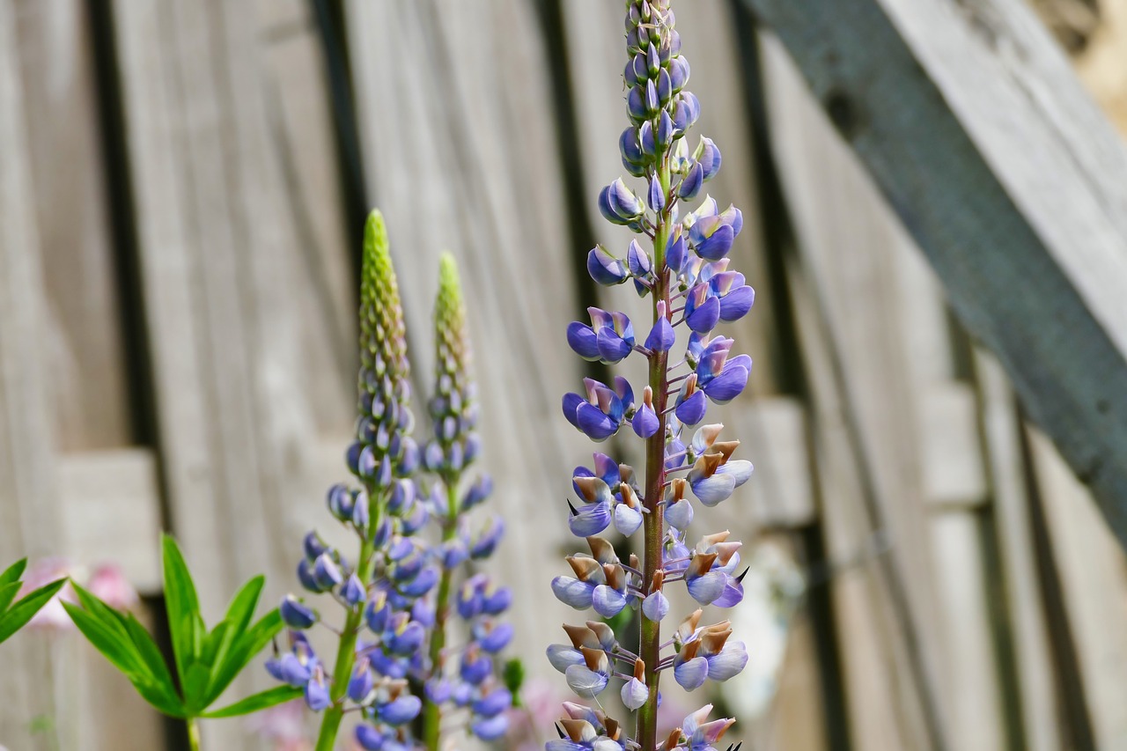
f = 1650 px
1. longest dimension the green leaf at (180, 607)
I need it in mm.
65
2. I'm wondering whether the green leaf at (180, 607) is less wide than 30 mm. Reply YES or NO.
YES.
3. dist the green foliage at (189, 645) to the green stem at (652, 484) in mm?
221
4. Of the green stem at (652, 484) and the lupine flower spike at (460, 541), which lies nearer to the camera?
green stem
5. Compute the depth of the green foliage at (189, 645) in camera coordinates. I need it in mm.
673
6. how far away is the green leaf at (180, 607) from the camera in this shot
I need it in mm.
677
